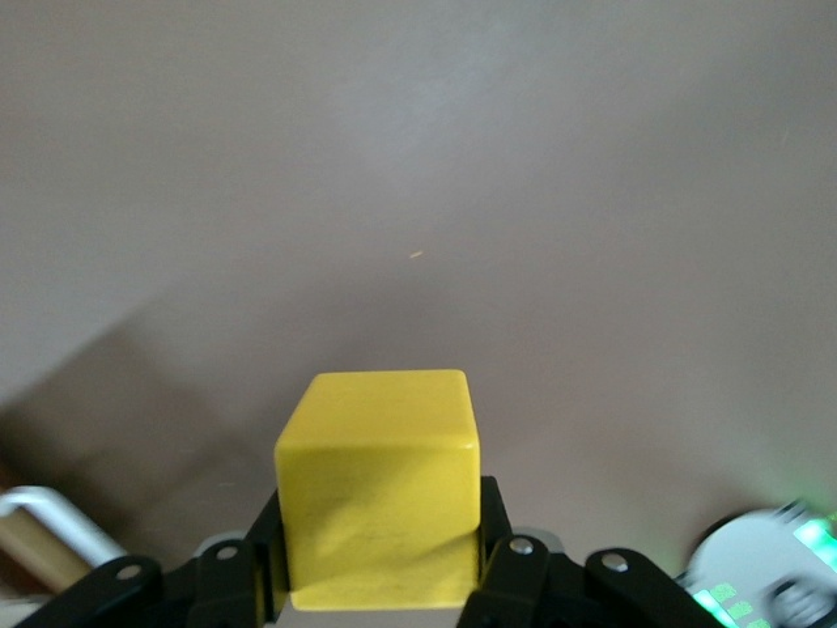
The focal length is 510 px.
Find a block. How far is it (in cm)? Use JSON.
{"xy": [377, 486], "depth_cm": 12.4}
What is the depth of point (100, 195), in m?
0.46
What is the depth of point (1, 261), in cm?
46.8
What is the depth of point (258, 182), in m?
0.47
